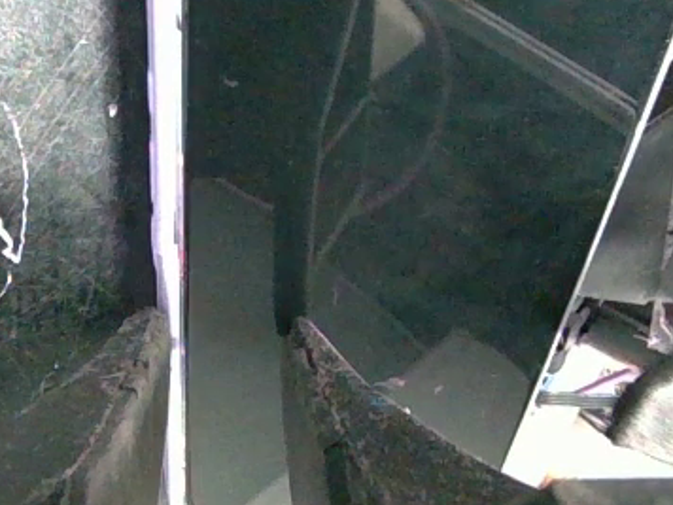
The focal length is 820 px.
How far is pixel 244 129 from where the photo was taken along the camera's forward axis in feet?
0.400

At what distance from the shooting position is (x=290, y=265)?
14.1cm

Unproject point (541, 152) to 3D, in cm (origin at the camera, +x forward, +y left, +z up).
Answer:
(14.1, -3.4, 1.7)

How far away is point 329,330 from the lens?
15.5 cm

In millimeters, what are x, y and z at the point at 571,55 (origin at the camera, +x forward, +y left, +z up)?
(129, -36, 30)

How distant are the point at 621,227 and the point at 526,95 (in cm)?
6.4

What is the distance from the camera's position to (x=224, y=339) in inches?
5.79

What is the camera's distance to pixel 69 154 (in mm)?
116

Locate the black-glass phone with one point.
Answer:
[431, 127]

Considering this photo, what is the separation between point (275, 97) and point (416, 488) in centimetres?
6.6

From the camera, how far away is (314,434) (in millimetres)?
91

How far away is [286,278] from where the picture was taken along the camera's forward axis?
0.143m

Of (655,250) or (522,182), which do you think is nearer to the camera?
(522,182)

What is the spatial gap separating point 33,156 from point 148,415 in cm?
4.0

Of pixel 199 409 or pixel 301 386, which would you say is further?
pixel 199 409

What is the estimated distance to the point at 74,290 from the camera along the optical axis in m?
0.131

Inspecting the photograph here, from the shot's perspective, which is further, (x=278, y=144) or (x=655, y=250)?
(x=655, y=250)

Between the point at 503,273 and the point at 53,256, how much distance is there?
8.2cm
